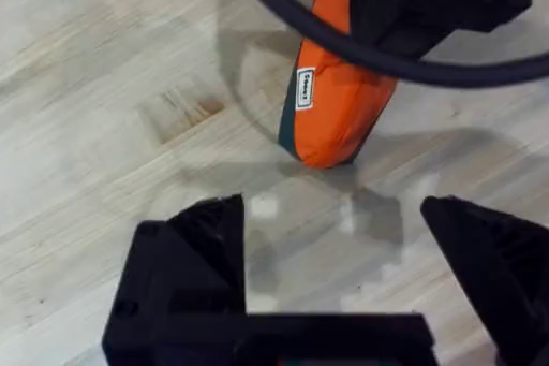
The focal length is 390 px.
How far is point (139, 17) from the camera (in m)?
0.396
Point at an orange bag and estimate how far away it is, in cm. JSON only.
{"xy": [338, 92], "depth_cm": 31.0}
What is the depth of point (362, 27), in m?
0.234
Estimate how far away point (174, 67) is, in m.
0.392
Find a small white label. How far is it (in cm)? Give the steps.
Position in the image: (305, 72)
Edges: (303, 109), (306, 68)
Span in the image = √((306 − 303)² + (109 − 68)²) = 41 px
Actual span ≈ 3.6 cm
Depth = focal length × actual span ÷ span in the image = 390 × 3.6 ÷ 41 = 34.2 cm
